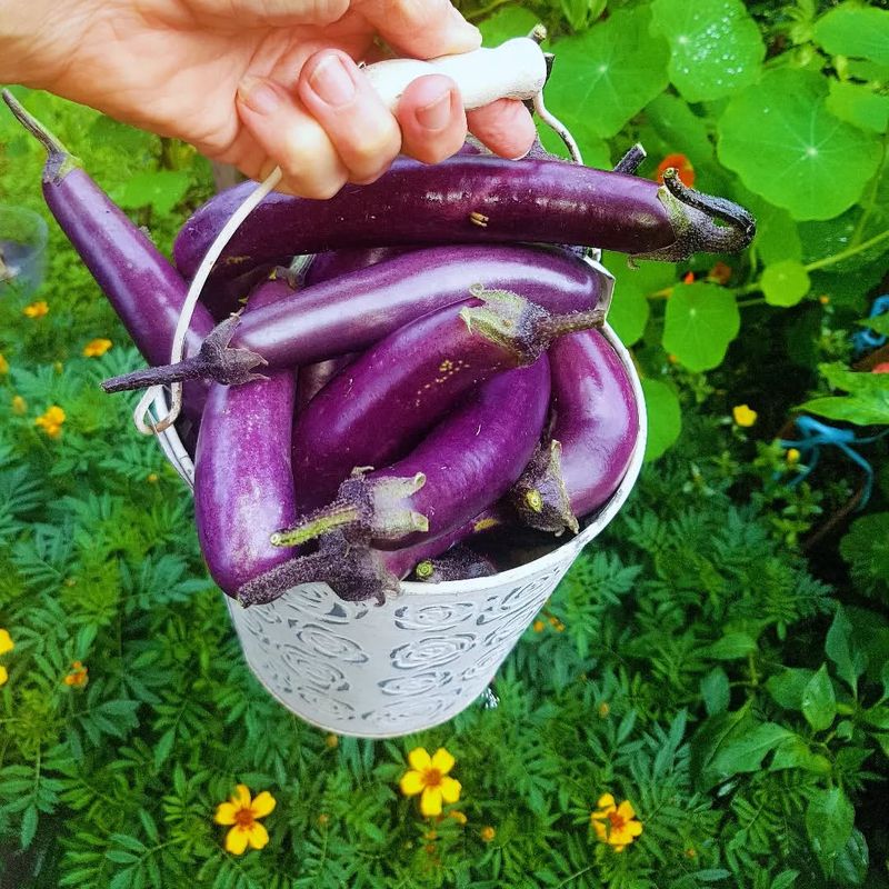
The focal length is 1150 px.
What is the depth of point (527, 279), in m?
0.40
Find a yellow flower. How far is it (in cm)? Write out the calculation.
Location: (430, 779)
Endpoints: (422, 747), (439, 813)
Span in the image = √((439 - 422)² + (813 - 747)²) = 68 px
Real span ≈ 3.0 cm
Distance = focal length · real span / span in the image = 1150 · 3.0 / 68 = 50.7 cm
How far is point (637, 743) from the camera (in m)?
0.53
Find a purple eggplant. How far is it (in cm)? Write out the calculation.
Location: (476, 212)
Endpoints: (182, 230), (742, 208)
Span in the image = √((742 - 182)² + (230 - 208)²) = 560 px
Real span ≈ 19.9 cm
Distance = focal length · real span / span in the image = 1150 · 19.9 / 560 = 40.9 cm
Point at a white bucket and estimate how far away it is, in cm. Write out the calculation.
Location: (402, 631)
Endpoints: (262, 685), (636, 478)
Span in the image = √((636 - 262)² + (685 - 478)²) = 427 px
Real span ≈ 16.4 cm
Distance = focal length · real span / span in the image = 1150 · 16.4 / 427 = 44.2 cm
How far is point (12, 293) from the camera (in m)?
0.63
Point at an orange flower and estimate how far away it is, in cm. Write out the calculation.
Location: (245, 819)
Endpoints: (237, 853), (249, 790)
Span in the image = √((249 - 237)² + (853 - 790)²) = 64 px
Real span ≈ 2.7 cm
Distance = focal length · real span / span in the image = 1150 · 2.7 / 64 = 48.5 cm
